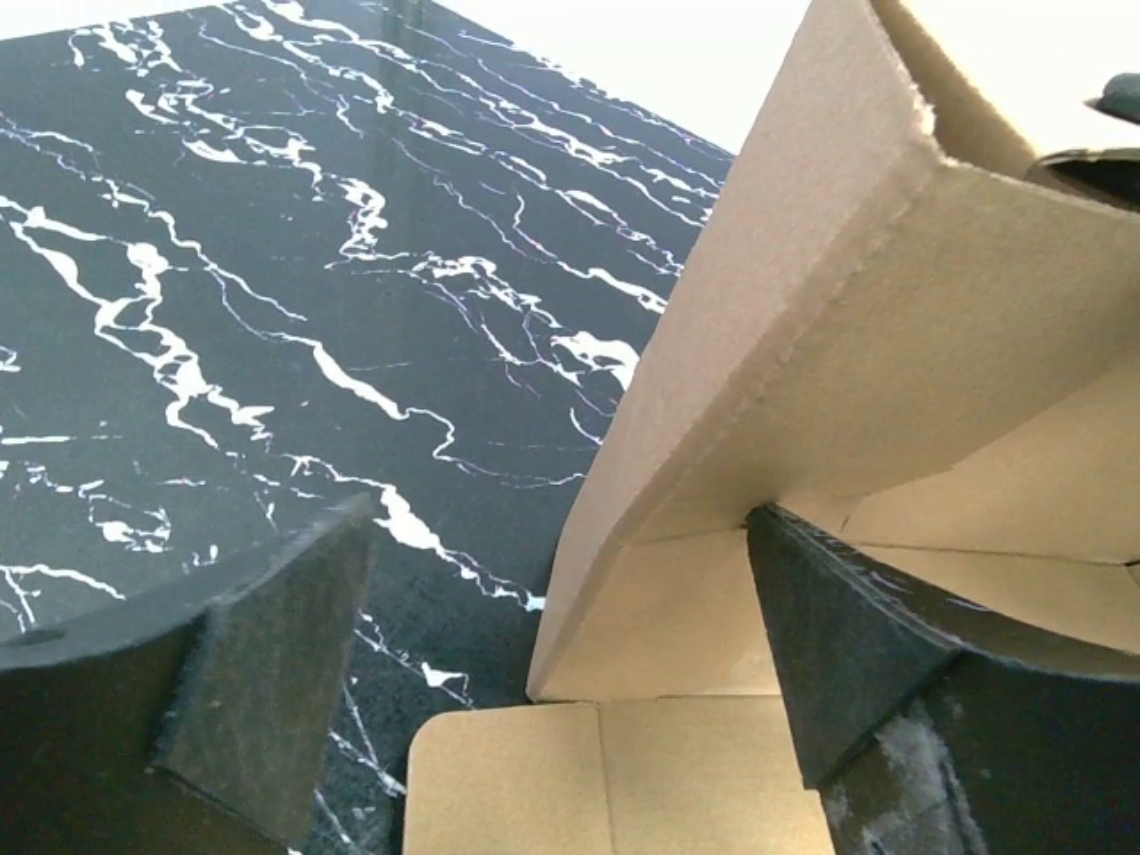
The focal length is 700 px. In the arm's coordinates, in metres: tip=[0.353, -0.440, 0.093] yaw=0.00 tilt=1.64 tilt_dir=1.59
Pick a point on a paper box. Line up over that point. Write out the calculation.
Paper box: at (893, 351)
Going straight down, the gripper lands at: (500, 681)
Error right in the image ~ 0.034 m
Error up in the image ~ -0.012 m (as if seen from straight overhead; perspective puts the point's pixel above the landing spot)
Image right, in the arm's axes = (cos(yaw), sin(yaw)) = (cos(0.00), sin(0.00)) = (1.000, 0.000)
Image up, in the arm's axes = (-sin(yaw), cos(yaw)) = (0.000, 1.000)
Move = error right * image right + error up * image up = 0.034 * (1.000, 0.000) + (-0.012) * (0.000, 1.000) = (0.034, -0.012) m
Target = tip + move = (0.353, -0.440) + (0.034, -0.012) = (0.387, -0.452) m
Length of the move = sqrt(0.034**2 + (-0.012)**2) = 0.036 m
Already lined up (within 0.02 m)? 0.036 >= 0.02, so no
